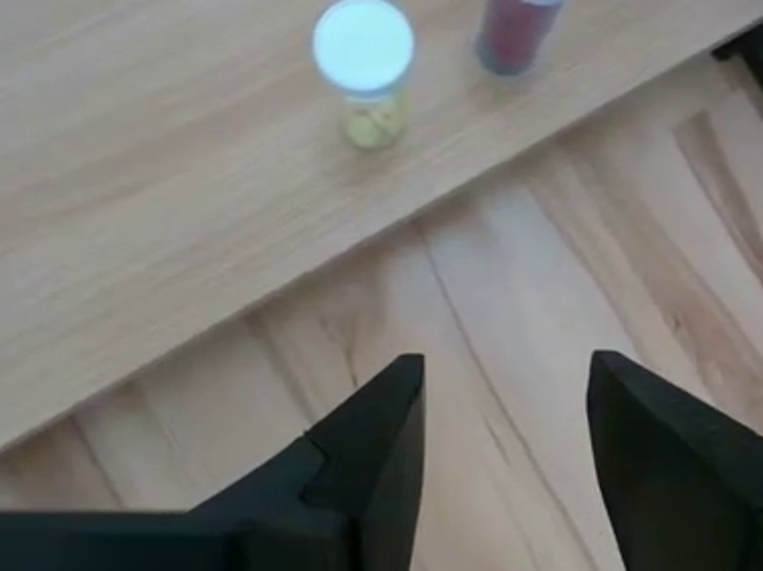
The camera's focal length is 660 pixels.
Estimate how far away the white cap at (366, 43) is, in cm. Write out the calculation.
True span ≈ 2.6 cm
Endpoints: (329, 81), (399, 11)
Span in pixels = √((399 - 329)² + (81 - 11)²) = 99 px
Distance = focal length · true span / span in pixels = 660 · 2.6 / 99 = 17.3 cm
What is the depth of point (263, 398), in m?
0.263
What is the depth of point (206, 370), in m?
0.263
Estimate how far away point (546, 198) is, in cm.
28.2
